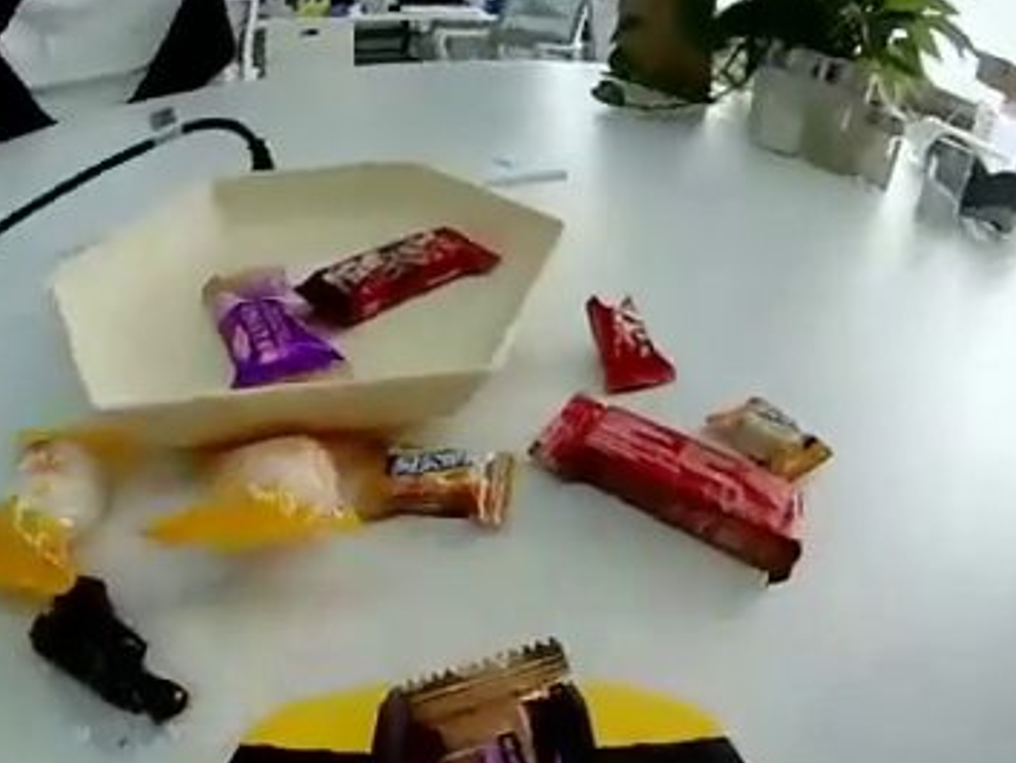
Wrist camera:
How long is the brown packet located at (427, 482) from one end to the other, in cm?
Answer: about 3.9 cm
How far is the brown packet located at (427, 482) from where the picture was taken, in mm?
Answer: about 165 mm
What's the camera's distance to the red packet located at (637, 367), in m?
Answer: about 0.217 m
